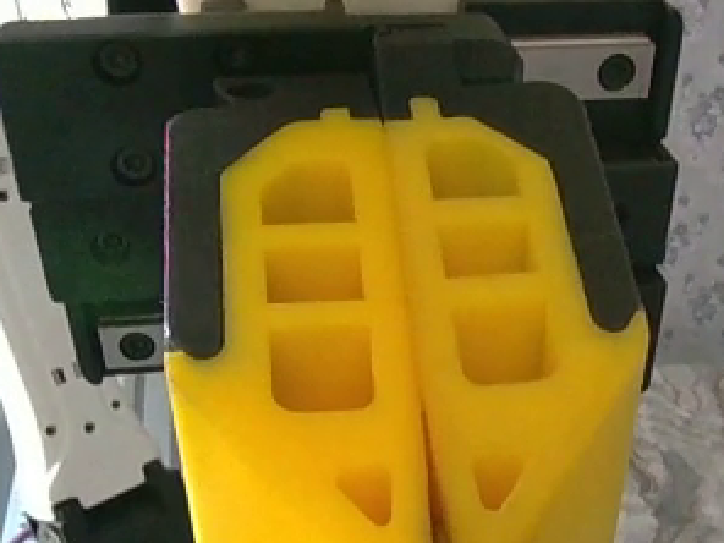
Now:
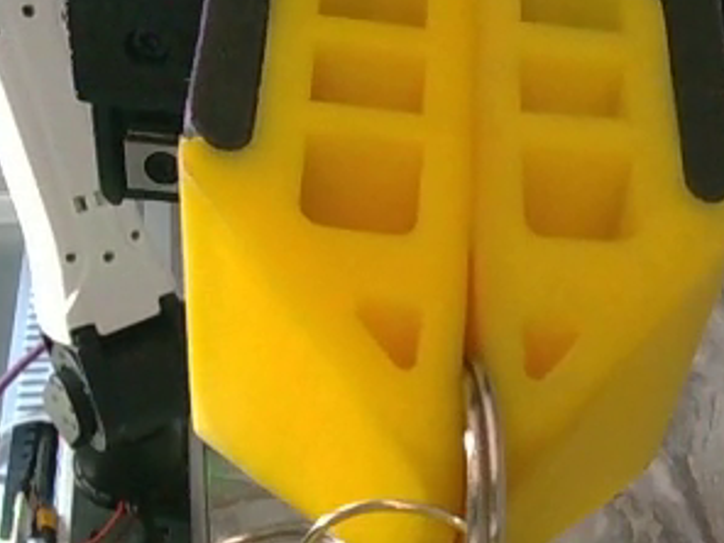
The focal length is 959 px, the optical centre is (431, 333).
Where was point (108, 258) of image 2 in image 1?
[89, 428]
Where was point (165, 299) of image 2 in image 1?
[149, 467]
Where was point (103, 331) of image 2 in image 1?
[87, 504]
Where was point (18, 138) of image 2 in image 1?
[4, 317]
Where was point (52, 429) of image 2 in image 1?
out of view
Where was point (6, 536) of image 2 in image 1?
out of view
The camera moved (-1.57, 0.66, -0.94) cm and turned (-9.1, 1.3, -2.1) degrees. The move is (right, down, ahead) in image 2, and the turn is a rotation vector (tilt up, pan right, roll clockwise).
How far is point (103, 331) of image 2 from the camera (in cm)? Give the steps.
In image 1: (87, 504)
Lens distortion: small
Without the rotation = (87, 504) rotated by (9.1, -1.3, 2.1) degrees = (64, 338)
Disparity in x = 64 − 103 = -39 px
Pixels from centre = 64 − 431 = -367 px
Depth = (focal length × move right − pixels from centre × move ahead) / disparity = (959 × (-1.57) − (-367) × (-0.94)) / (-39) = (-1505.63 − 344.98) / (-39) = -1850.61 / (-39) = 47.5 cm
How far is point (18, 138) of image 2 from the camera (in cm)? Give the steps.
In image 1: (4, 317)
Lens distortion: small
Without the rotation = (4, 317) rotated by (9.1, -1.3, 2.1) degrees = (-26, 145)
Disparity in x = -26 − 18 = -44 px
Pixels from centre = -26 − 431 = -457 px
Depth = (focal length × move right − pixels from centre × move ahead) / disparity = (959 × (-1.57) − (-457) × (-0.94)) / (-44) = (-1505.63 − 429.58) / (-44) = -1935.21 / (-44) = 44.0 cm
